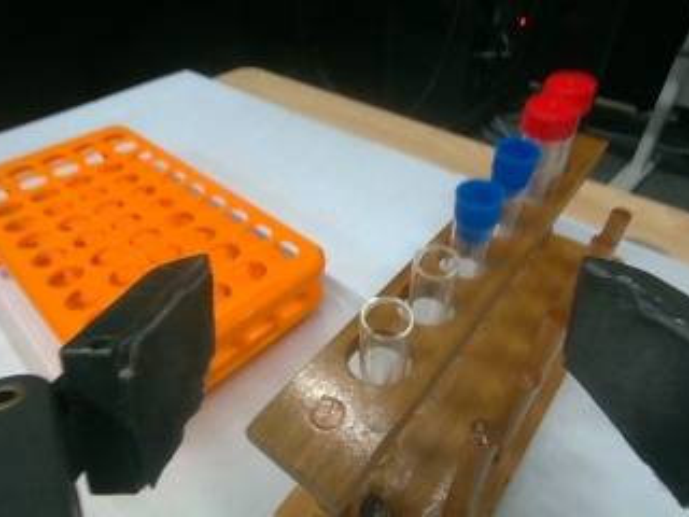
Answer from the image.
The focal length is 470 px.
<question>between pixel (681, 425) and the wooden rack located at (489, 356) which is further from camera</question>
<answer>The wooden rack located at (489, 356).</answer>
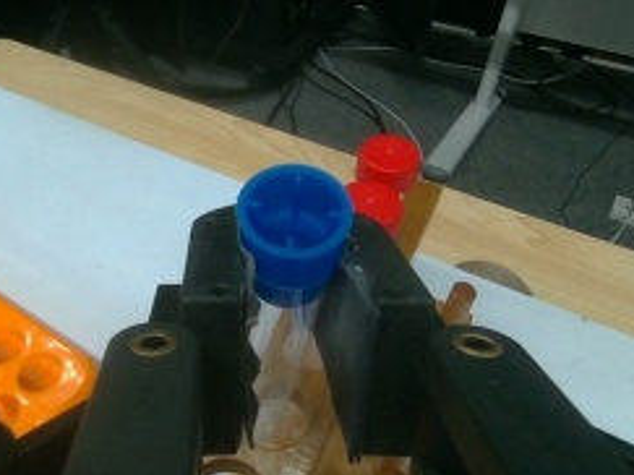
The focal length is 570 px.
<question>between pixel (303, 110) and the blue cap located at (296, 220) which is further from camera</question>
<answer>Pixel (303, 110).</answer>
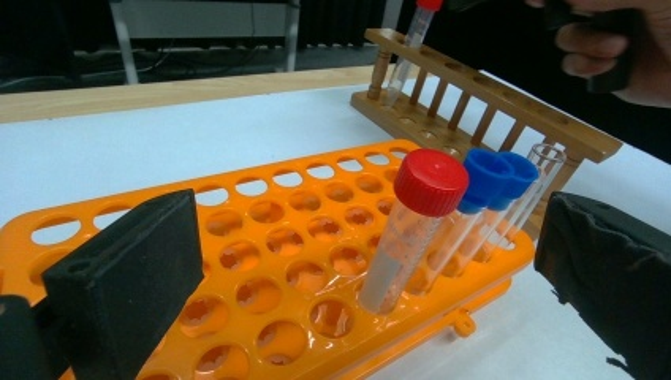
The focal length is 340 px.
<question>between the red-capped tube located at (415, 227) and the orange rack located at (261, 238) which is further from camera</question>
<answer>The orange rack.</answer>
